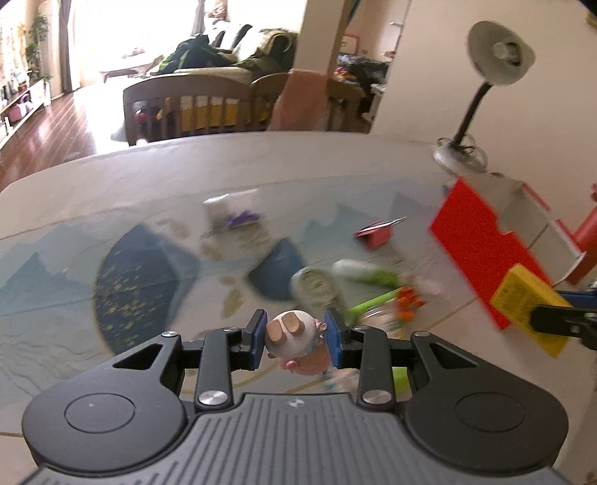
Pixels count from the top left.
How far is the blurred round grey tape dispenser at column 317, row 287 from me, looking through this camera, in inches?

11 inches.

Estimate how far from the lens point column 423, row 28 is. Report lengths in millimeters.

756 millimeters.

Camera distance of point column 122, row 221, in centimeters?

31 centimeters.

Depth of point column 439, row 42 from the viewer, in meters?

0.72 meters.

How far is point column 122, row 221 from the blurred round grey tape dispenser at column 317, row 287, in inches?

10 inches.

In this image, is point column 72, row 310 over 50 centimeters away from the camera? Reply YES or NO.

NO.

